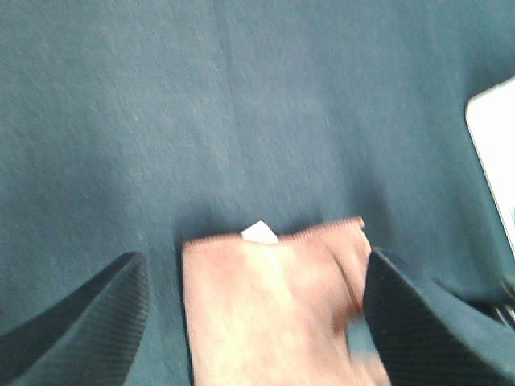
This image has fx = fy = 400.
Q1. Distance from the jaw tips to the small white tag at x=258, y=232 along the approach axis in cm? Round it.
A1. The forward distance from the fingertips along the gripper's axis to the small white tag at x=258, y=232 is 17 centimetres.

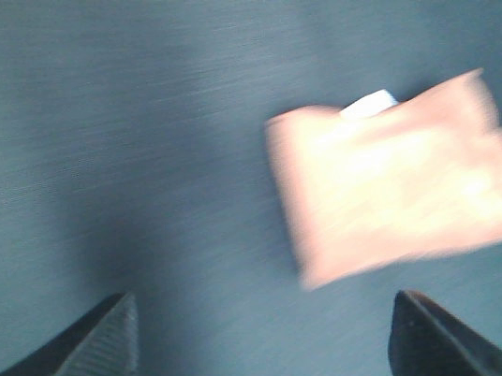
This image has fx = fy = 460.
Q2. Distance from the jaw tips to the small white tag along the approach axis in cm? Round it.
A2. The forward distance from the fingertips along the gripper's axis to the small white tag is 26 centimetres.

